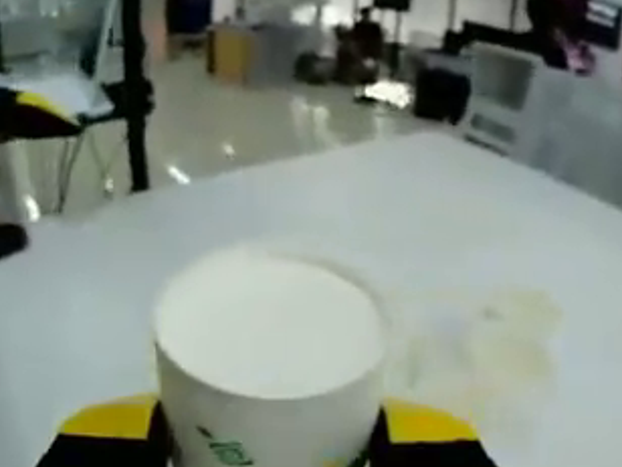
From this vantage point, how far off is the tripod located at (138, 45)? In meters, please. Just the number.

0.65

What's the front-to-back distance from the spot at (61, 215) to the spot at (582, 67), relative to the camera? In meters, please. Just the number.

1.76

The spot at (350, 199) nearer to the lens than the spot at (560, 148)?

Yes

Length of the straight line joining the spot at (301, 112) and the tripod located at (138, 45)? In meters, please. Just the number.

3.97

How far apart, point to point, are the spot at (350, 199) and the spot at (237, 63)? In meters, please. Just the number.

5.02

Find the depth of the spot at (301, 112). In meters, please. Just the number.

4.48

